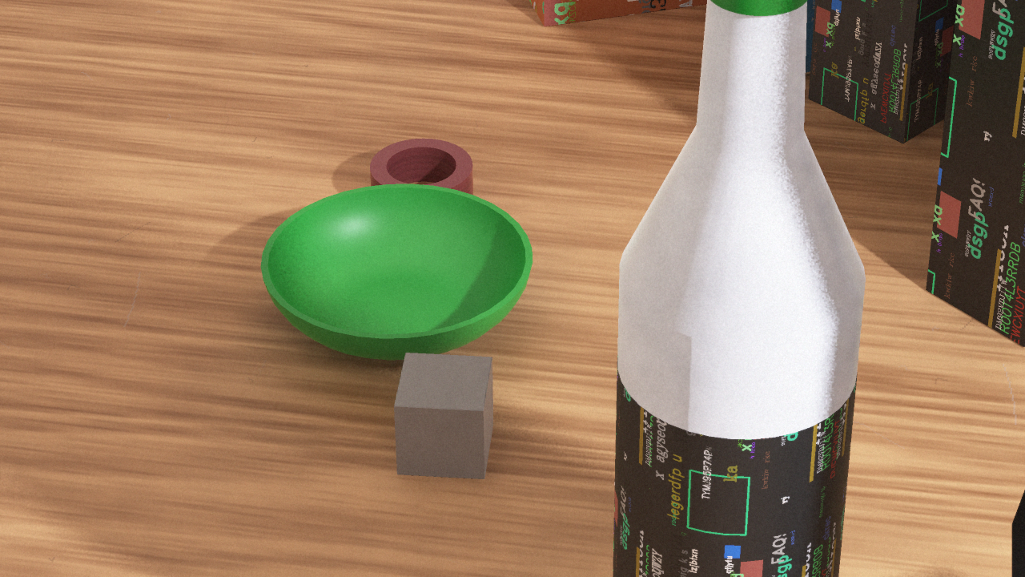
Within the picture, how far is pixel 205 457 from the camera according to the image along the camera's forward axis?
0.979 m

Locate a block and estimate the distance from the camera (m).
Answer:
(444, 415), 0.950 m

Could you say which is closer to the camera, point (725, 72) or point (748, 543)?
point (725, 72)

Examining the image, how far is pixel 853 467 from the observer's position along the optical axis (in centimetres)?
97.1

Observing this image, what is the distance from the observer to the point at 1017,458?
975mm

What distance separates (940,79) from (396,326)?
0.304 m

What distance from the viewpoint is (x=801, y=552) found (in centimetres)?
78.2

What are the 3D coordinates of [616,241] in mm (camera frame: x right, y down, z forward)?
(47, -21, 1102)

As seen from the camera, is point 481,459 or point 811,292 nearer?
point 811,292

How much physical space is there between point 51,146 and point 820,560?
52.1 cm

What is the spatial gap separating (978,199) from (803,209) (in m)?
0.316

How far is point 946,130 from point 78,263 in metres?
0.385

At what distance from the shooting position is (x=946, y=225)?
1.042 m

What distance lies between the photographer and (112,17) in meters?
1.275

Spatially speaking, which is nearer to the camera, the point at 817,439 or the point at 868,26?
the point at 817,439

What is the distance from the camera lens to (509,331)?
41.22 inches

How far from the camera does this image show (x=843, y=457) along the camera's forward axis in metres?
0.778

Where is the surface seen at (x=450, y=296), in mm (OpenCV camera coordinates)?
(-27, 3, 1062)
